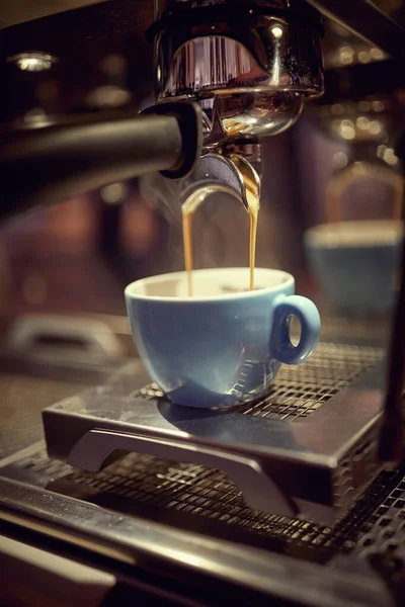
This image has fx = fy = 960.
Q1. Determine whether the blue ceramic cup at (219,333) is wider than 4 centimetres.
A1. Yes

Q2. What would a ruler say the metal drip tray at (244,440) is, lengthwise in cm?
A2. Approx. 15.8 centimetres

